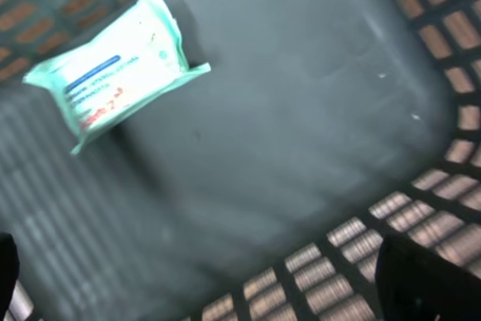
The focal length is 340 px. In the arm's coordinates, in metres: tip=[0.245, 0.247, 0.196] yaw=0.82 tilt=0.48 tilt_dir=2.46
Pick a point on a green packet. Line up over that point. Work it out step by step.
Green packet: at (111, 76)
Spot straight below the gripper: (197, 179)
Gap right in the picture ≈ -0.062 m
Gap up in the picture ≈ 0.077 m
Picture right, in the arm's axes = (cos(yaw), sin(yaw)) = (cos(0.82), sin(0.82)) = (0.682, 0.731)
Picture up, in the arm's axes = (-sin(yaw), cos(yaw)) = (-0.731, 0.682)
Move = gap right × picture right + gap up × picture up = -0.062 × (0.682, 0.731) + 0.077 × (-0.731, 0.682) = (-0.099, 0.007) m
Target = tip + move = (0.245, 0.247) + (-0.099, 0.007) = (0.146, 0.254) m
Distance to move = √((-0.099)² + 0.007²) = 0.099 m
Already lined up (within 0.02 m)? 0.099 ≥ 0.02, so no
